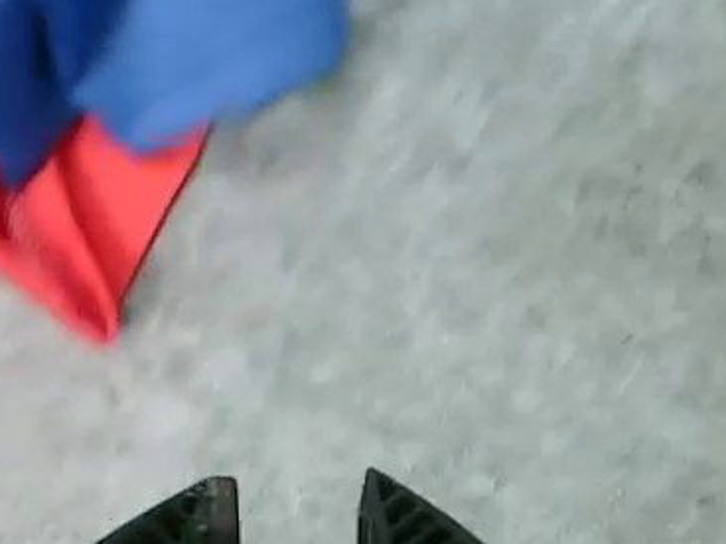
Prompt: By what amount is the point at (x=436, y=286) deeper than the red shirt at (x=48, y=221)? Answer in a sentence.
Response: The point at (x=436, y=286) is farther from the camera than the red shirt at (x=48, y=221) by 0.044 m.

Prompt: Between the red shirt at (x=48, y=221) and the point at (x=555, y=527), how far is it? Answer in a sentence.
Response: The segment joining the point at (x=555, y=527) and the red shirt at (x=48, y=221) has a length of 0.159 m.

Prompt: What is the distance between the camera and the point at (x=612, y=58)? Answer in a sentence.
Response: The estimated depth of the point at (x=612, y=58) from the camera is 0.218 m.

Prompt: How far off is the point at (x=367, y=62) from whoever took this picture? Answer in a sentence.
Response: The point at (x=367, y=62) sits 0.213 m from the camera.

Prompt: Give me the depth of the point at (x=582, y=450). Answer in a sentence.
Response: In this image, the depth of the point at (x=582, y=450) is roughly 0.246 m.

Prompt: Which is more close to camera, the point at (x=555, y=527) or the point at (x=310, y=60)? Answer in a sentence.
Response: Between the point at (x=555, y=527) and the point at (x=310, y=60), the one closer to the camera is the point at (x=310, y=60).

